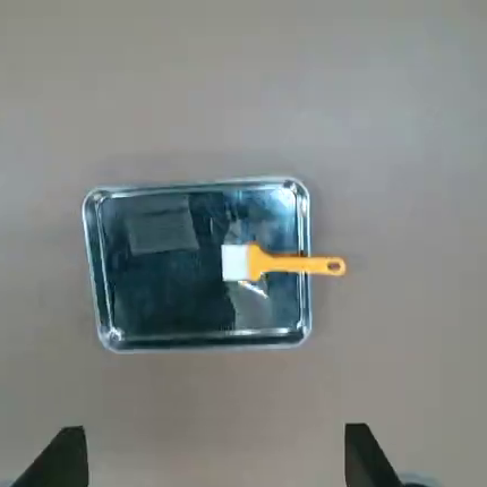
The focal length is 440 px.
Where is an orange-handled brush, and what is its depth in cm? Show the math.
Position in the image: (282, 263)
Edges: (221, 263), (343, 259)
Size in the image = √((343 − 221)² + (263 − 259)²) = 122 px
Real size ≈ 14.6 cm
Depth = focal length × real size / size in the image = 440 × 14.6 / 122 = 52.7 cm
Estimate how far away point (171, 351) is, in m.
0.571
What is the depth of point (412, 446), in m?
0.584
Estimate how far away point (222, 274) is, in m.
0.545
